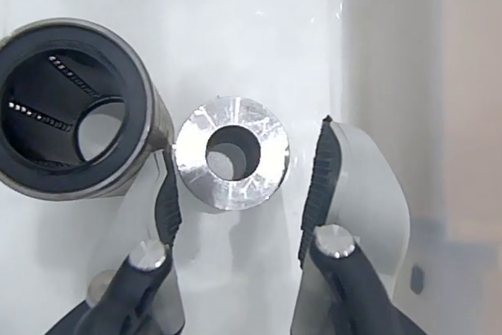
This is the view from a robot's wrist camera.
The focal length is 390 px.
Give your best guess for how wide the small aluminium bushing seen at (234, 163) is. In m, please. approx. 0.038 metres
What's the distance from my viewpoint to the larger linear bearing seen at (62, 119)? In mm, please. approx. 142 millimetres
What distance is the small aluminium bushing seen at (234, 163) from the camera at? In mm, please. approx. 140 millimetres
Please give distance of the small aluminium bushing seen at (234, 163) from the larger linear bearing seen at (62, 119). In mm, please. approx. 65 millimetres
